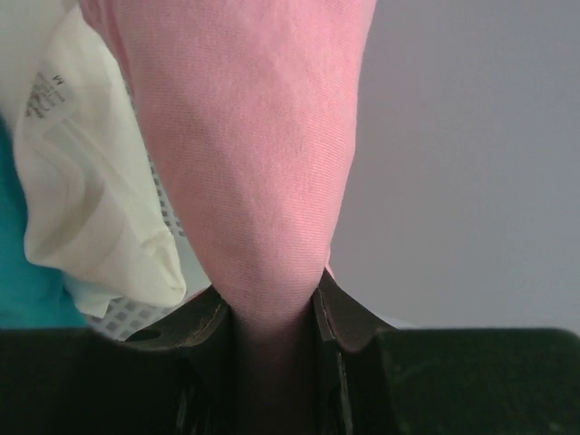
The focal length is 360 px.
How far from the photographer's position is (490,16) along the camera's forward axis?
16.0 centimetres

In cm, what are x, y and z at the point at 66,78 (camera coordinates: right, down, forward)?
(-10.3, -6.4, 16.0)

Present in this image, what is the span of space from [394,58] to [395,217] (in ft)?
0.300

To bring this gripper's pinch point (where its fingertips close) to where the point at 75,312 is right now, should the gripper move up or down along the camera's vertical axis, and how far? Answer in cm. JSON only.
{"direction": "down", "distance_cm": 4.3}

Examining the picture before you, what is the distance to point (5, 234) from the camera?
172mm

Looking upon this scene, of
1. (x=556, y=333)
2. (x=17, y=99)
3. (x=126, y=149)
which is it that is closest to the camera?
(x=556, y=333)

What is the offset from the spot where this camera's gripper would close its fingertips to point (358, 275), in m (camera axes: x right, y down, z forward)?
(0.054, 0.020, 0.108)

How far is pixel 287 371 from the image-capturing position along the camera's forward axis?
108mm

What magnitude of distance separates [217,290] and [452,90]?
0.493 ft

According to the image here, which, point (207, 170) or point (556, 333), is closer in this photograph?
point (556, 333)

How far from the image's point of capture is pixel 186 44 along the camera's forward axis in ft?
0.274

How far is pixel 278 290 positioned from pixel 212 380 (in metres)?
0.033

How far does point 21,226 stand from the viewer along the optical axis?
181mm

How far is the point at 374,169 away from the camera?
0.678 ft

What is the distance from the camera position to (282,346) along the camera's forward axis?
0.105m

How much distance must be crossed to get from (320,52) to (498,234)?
6.96 inches

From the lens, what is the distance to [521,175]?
0.628ft

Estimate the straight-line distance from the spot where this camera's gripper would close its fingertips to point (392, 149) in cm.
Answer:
9.7

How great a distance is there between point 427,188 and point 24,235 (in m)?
0.219

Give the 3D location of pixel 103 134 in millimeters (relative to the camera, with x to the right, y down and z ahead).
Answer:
(-101, -45, 189)

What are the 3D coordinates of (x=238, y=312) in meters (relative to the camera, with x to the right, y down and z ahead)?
(-0.016, 0.027, 0.104)

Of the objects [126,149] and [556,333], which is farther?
[126,149]

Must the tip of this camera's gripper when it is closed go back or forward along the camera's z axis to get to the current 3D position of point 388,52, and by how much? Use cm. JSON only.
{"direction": "forward", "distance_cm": 2.3}

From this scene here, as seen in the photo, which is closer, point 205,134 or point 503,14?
point 205,134

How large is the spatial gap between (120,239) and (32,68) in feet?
0.317

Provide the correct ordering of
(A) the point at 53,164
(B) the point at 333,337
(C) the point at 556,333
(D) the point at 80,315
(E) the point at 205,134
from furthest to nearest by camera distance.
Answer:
1. (D) the point at 80,315
2. (A) the point at 53,164
3. (E) the point at 205,134
4. (B) the point at 333,337
5. (C) the point at 556,333

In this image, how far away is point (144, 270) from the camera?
22.5cm
